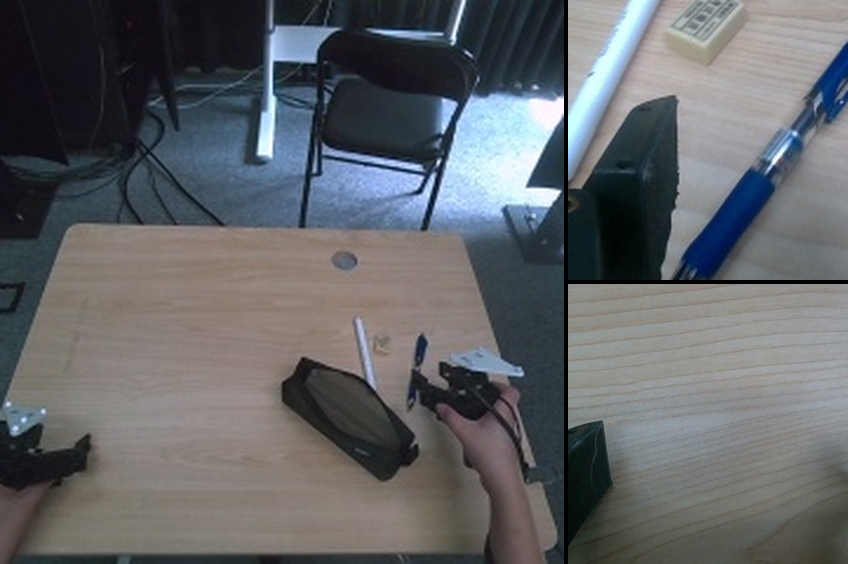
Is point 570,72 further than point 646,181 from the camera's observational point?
Yes

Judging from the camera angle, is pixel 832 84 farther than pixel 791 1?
No

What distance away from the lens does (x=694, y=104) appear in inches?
6.99

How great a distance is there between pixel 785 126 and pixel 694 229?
0.049m

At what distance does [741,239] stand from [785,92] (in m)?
0.064

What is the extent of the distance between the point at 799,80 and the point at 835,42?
28 mm

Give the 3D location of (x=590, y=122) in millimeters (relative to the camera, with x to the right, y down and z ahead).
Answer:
(-45, -7, 167)

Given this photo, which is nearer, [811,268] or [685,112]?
[811,268]

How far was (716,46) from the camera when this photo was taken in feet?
0.607

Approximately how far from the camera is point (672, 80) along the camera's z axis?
0.608 feet

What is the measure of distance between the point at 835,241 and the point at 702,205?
47 millimetres

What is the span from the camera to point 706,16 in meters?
0.186

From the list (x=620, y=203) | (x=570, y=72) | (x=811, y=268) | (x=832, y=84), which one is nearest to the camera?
(x=620, y=203)

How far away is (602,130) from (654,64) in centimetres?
3.8

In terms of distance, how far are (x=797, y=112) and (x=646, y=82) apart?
0.067 m

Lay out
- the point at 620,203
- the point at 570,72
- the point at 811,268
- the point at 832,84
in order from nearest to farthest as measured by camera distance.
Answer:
1. the point at 620,203
2. the point at 811,268
3. the point at 832,84
4. the point at 570,72

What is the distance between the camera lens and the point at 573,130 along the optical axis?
6.40 inches

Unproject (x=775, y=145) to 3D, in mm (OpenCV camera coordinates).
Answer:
(24, 2, 152)

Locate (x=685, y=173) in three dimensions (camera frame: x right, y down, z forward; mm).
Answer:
(-8, 12, 161)

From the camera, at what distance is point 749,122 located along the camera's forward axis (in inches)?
6.72

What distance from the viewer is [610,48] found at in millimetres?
182

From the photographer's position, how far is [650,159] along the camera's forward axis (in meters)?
0.077

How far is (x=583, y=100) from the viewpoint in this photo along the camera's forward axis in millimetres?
169
